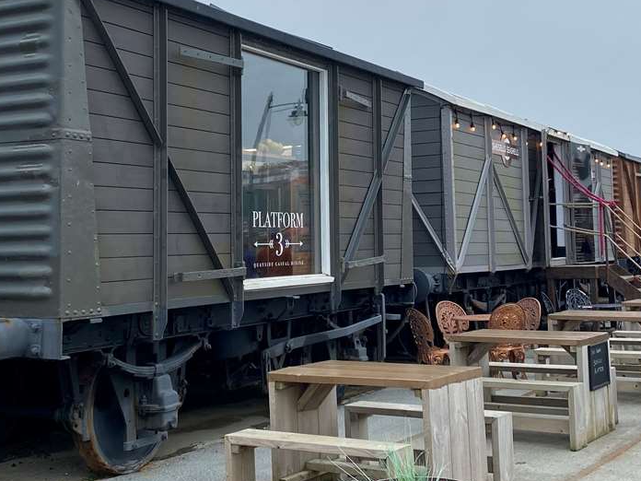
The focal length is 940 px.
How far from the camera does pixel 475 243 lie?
456 inches

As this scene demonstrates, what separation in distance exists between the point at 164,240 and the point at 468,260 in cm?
595

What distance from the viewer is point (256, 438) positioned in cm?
496

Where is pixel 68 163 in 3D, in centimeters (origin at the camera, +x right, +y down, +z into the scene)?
(-143, -44, 535)

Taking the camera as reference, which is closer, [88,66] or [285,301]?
[88,66]

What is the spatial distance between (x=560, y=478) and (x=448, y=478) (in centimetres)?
160

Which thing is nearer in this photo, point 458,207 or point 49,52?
point 49,52

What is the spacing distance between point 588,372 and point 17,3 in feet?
14.9

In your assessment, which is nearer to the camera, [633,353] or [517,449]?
[517,449]

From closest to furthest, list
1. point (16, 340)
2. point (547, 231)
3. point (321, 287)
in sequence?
point (16, 340)
point (321, 287)
point (547, 231)

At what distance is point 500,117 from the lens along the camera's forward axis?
12470mm

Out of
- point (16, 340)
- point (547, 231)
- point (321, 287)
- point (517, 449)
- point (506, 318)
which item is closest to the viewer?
point (16, 340)

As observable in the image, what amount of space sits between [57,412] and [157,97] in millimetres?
2066

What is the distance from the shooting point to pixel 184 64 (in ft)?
20.8

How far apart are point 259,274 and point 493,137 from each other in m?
6.06

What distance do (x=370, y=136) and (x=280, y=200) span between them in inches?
63.3

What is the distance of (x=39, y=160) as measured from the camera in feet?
17.6

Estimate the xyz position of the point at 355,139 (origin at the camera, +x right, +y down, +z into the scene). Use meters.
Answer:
(0.32, -0.91, 8.46)

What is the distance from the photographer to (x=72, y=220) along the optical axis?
212 inches

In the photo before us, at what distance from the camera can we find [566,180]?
47.5 ft

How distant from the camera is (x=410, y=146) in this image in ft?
31.7

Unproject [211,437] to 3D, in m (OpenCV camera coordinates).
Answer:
(-0.85, 1.52, 7.49)

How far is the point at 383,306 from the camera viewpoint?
9.15 m
